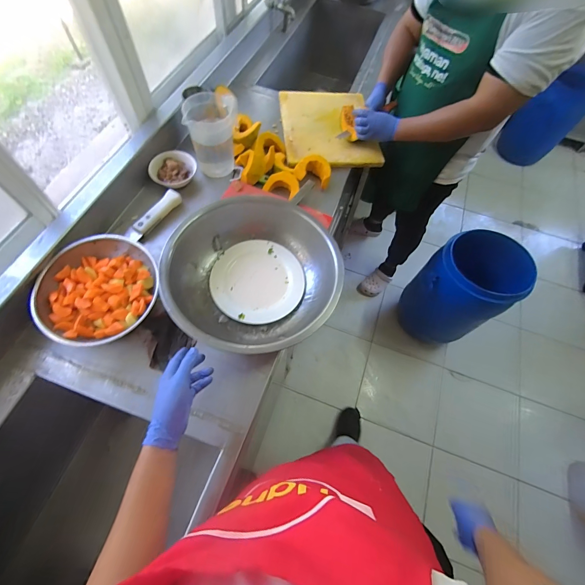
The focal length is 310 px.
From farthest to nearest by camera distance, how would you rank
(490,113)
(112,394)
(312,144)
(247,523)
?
(312,144) → (490,113) → (112,394) → (247,523)

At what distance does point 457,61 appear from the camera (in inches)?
34.73

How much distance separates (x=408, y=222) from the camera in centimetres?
147.3

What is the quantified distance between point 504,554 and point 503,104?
103.8 centimetres

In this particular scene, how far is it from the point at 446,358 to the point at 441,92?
1.294m

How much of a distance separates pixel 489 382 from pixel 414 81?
57.84 inches

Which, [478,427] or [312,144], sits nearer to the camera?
[312,144]

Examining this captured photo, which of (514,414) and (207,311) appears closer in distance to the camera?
(207,311)

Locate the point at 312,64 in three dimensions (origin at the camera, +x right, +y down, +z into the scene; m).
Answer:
(0.116, -1.371, 1.809)

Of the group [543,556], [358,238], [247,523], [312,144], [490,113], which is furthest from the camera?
[358,238]

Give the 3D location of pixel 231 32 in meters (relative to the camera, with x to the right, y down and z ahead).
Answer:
(-0.256, -1.080, 1.236)

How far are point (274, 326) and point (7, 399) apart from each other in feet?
2.036

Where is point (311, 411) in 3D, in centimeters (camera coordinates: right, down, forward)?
(9.0, 56.9, 149.8)

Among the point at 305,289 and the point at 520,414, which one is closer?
the point at 305,289

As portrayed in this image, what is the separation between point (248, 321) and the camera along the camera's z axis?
30.08 inches

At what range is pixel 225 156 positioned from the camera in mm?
967

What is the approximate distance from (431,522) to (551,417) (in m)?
0.798

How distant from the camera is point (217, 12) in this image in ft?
3.846

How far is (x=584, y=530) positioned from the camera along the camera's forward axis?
1.308 metres

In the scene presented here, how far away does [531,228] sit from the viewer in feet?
7.074

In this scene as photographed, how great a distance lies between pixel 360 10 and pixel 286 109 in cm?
97.2

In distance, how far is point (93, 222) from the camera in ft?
2.661

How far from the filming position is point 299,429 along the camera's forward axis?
4.767 feet
